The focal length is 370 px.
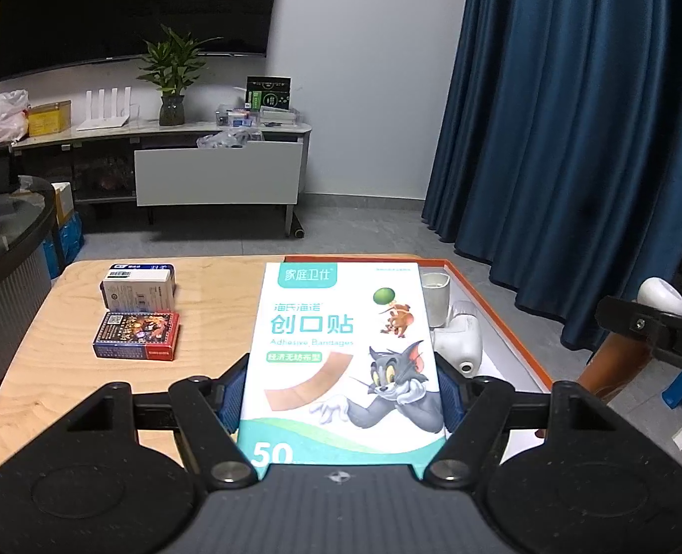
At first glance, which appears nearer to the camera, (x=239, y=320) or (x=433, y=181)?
(x=239, y=320)

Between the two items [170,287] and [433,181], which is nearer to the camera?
[170,287]

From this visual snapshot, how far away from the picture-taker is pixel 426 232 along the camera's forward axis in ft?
5.84

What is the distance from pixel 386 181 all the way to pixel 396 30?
79.0 cm

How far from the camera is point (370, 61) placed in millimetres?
1518

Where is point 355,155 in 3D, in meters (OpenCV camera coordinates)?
(0.072, -0.601, 1.771)

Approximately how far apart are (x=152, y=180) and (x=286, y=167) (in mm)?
479

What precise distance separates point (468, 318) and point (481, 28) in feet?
5.08

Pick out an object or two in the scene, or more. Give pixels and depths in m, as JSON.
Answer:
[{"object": "TV stand", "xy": [219, 170], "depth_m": 1.198}, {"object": "wooden table", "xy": [45, 384], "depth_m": 0.264}, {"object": "tray", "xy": [498, 361], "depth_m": 0.386}, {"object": "white-and-teal adhesive bandage box", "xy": [344, 359], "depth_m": 0.129}, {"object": "blue-and-white box", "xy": [140, 287], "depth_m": 0.351}, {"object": "red-and-blue card box", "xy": [137, 334], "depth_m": 0.329}]

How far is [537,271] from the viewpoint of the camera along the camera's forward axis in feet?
3.89

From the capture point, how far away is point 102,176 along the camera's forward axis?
1.21m

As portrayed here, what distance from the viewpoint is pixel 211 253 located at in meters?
1.32

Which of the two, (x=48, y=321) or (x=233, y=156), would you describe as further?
(x=233, y=156)

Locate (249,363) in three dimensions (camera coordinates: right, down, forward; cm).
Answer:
(-3.3, 3.1, 12.8)

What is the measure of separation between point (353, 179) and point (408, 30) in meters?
0.82

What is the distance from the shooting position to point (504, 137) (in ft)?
4.31

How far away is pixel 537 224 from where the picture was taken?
1.22 meters

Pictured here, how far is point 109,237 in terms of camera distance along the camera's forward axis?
1.30m
